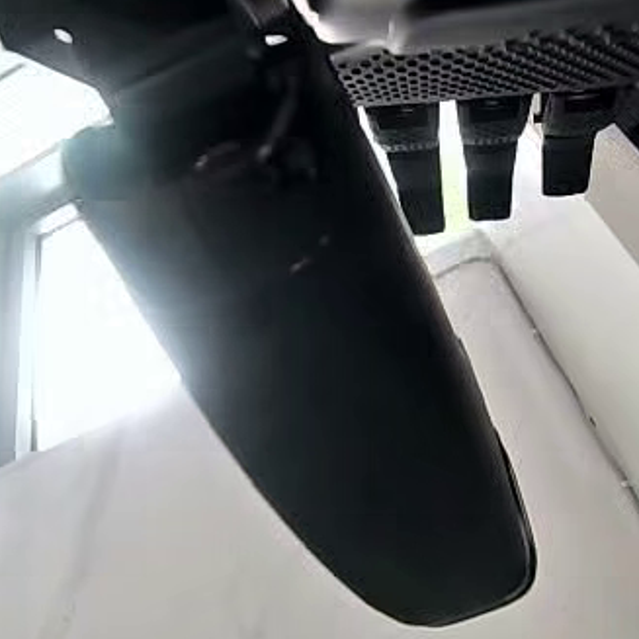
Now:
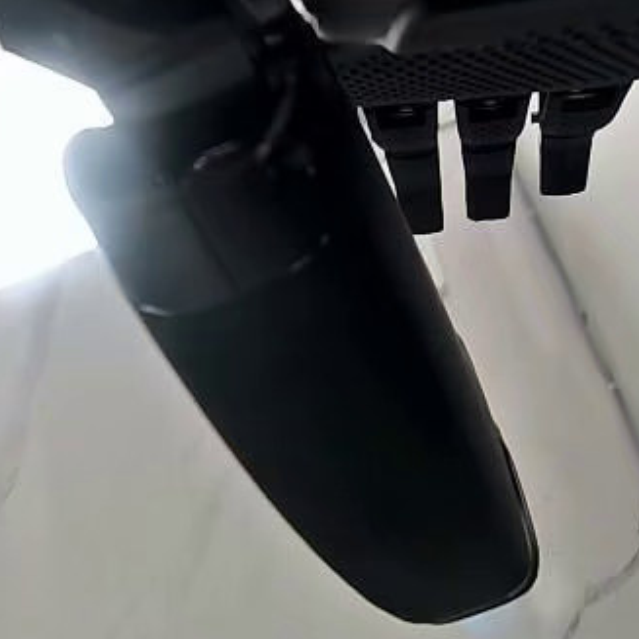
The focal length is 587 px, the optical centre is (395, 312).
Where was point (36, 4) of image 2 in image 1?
on the gripper
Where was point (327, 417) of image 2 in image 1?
on the gripper
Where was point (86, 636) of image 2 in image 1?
out of view
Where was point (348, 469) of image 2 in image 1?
on the gripper
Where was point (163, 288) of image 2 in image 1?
on the gripper
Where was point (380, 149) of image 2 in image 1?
on the gripper
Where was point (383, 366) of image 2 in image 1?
on the gripper
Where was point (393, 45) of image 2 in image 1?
on the gripper
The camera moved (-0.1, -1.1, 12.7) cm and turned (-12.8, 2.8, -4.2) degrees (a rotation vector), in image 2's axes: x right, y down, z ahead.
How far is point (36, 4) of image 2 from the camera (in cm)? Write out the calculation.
Match in image 1: it moves with the camera, so can't triangulate
Estimated depth ≈ 4.9 cm
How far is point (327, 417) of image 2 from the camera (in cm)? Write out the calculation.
Match in image 1: it moves with the camera, so can't triangulate
Estimated depth ≈ 6.4 cm
